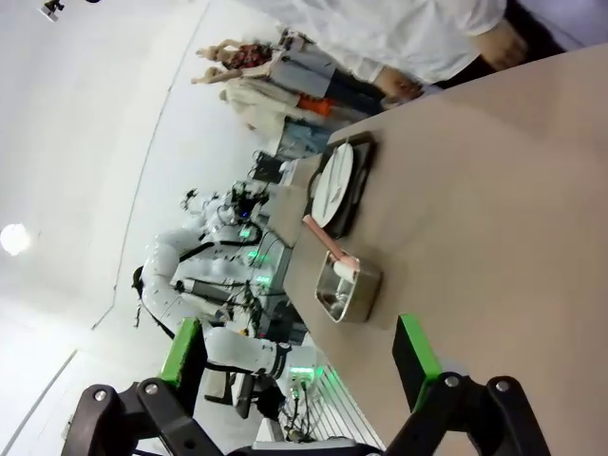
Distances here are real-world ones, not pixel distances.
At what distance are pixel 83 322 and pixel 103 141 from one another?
262.2cm

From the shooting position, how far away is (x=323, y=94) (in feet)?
8.478

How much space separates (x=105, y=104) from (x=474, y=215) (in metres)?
5.321

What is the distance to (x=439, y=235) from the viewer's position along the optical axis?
19.63 inches

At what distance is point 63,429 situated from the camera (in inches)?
80.74

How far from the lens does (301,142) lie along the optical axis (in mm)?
3233

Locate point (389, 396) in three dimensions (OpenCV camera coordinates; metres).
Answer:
(0.131, 0.254, 0.483)

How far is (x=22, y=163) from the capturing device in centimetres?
401.9

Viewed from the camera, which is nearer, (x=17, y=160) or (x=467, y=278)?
(x=467, y=278)

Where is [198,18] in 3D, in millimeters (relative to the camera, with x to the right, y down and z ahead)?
(-1618, -3223, 4336)

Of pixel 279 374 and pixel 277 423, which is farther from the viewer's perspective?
pixel 277 423

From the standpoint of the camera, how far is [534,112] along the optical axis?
0.355 metres

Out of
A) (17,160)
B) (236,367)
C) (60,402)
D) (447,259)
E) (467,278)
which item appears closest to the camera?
(467,278)

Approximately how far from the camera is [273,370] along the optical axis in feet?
3.490

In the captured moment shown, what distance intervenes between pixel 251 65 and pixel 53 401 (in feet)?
11.371

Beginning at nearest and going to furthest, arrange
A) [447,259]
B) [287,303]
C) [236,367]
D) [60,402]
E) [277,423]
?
[447,259] < [236,367] < [277,423] < [287,303] < [60,402]

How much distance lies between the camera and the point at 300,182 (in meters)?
2.142

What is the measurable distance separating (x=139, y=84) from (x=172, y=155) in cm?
122.2

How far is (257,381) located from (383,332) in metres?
2.037

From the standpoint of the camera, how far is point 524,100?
37.4 cm

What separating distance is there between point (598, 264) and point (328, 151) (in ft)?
3.278

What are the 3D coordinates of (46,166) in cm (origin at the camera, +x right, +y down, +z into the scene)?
(-396.4, -100.5, 415.9)
